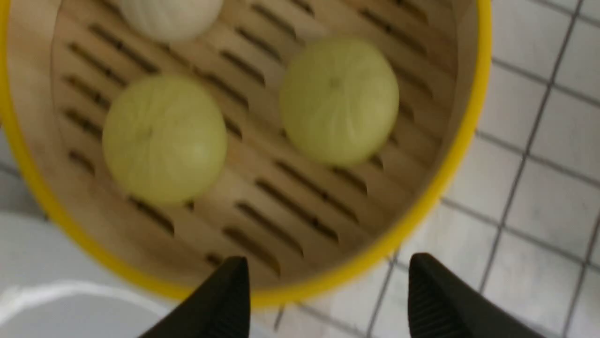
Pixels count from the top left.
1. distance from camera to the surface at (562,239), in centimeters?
Around 24.1 centimeters.
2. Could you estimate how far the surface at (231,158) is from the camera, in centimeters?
22.1 centimeters.
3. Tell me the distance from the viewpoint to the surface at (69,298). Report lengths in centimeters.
About 23.9 centimeters from the camera.
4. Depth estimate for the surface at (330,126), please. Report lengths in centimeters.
The depth is 19.1 centimeters.
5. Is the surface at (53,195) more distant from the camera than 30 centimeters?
No
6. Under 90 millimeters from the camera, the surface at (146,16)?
No
